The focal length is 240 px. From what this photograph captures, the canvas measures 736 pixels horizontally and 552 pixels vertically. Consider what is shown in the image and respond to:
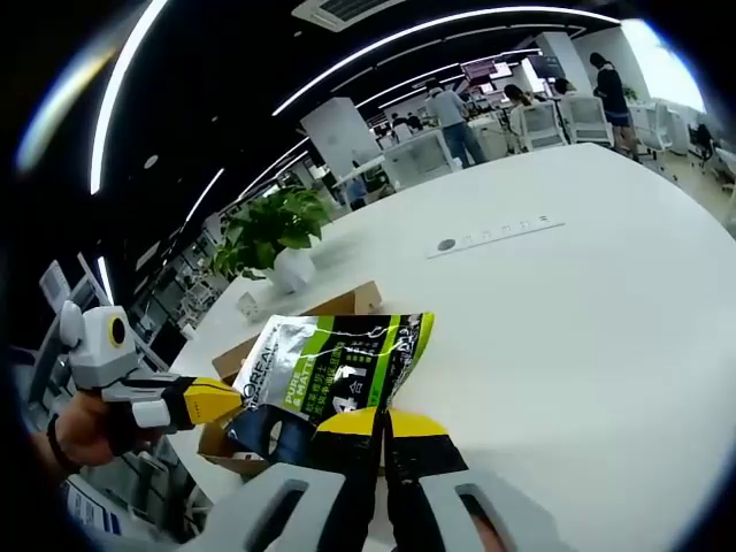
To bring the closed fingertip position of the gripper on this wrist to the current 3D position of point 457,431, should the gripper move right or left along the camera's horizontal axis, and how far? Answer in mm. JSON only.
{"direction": "right", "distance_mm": 66}

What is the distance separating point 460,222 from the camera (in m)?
0.529

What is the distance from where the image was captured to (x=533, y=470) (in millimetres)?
139

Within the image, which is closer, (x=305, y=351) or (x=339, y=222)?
(x=305, y=351)

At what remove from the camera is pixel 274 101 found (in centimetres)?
282.6

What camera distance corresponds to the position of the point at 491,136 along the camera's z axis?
7.225 feet

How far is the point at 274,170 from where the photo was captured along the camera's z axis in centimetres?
497.9

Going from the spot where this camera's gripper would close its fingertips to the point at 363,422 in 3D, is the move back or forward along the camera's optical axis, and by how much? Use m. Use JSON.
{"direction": "back", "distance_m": 0.036}

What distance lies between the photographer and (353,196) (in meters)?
4.184

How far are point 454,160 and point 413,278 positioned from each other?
1600 mm

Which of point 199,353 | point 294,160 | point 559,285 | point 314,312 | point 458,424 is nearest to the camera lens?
point 458,424

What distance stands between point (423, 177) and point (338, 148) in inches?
157.88

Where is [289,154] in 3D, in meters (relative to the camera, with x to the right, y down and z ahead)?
(-2.196, -3.416, 4.843)

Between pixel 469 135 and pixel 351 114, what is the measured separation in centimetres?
359.9

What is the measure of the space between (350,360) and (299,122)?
243.02 inches

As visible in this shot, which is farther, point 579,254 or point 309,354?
point 579,254

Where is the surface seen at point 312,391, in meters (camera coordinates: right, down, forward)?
(-0.043, 0.060, 0.140)

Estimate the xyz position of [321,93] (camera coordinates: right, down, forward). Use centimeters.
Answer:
(-124.3, -427.0, 368.3)

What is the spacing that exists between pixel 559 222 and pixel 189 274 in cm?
673.0

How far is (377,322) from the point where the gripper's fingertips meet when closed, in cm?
4.5

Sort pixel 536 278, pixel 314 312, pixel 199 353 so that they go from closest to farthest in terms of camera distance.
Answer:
pixel 536 278 < pixel 314 312 < pixel 199 353

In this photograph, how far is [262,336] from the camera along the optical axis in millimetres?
192

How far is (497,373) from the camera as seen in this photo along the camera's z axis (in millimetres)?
235

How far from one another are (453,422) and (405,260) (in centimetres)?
36.6

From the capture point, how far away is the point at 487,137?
2217 mm

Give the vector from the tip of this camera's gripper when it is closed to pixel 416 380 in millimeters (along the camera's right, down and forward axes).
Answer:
(33, 47, 157)
